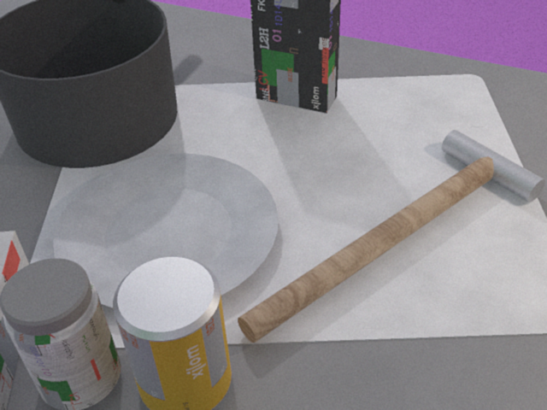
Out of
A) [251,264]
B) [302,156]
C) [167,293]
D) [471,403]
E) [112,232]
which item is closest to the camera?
[167,293]

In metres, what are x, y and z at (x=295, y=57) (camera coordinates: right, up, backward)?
(0.025, 0.168, -0.753)

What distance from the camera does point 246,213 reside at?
65.2 centimetres

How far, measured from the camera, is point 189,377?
462 millimetres

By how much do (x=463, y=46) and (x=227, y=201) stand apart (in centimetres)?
161.4

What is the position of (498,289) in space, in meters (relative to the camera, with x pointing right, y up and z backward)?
(0.200, -0.075, -0.585)

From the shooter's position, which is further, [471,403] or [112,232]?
[112,232]

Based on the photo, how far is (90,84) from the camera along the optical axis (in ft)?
2.16

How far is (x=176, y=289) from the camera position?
0.45 m

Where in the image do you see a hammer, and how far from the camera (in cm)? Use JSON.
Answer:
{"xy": [393, 231], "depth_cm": 60.9}

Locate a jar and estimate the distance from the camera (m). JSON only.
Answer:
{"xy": [61, 333], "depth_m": 0.449}

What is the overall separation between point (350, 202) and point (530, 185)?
0.18 meters

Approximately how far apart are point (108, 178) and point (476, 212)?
379 mm

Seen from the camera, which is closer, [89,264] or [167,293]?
[167,293]

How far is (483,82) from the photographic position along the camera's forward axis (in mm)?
826

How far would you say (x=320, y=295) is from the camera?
570mm

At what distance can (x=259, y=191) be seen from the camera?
26.40 inches

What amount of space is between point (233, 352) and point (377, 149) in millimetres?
302

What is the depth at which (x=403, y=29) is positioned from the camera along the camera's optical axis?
7.085 feet
